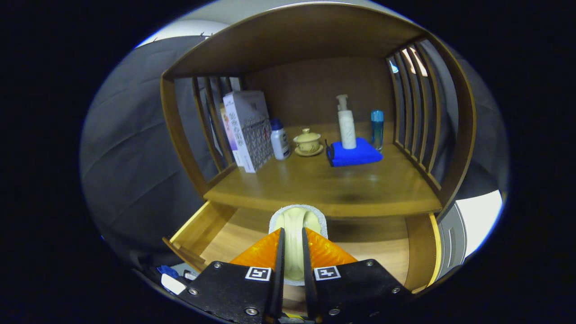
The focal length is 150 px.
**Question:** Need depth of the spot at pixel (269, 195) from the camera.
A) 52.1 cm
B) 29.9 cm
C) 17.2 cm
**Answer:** B)

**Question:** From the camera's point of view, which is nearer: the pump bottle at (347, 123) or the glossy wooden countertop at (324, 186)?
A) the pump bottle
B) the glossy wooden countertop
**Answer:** B)

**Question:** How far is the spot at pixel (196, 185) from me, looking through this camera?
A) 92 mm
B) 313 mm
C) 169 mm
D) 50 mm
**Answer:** B)

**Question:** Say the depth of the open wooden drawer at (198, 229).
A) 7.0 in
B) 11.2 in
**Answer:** B)

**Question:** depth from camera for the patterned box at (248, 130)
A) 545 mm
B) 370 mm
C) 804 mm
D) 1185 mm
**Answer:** B)

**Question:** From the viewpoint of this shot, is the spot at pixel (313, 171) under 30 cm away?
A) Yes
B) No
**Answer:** B)

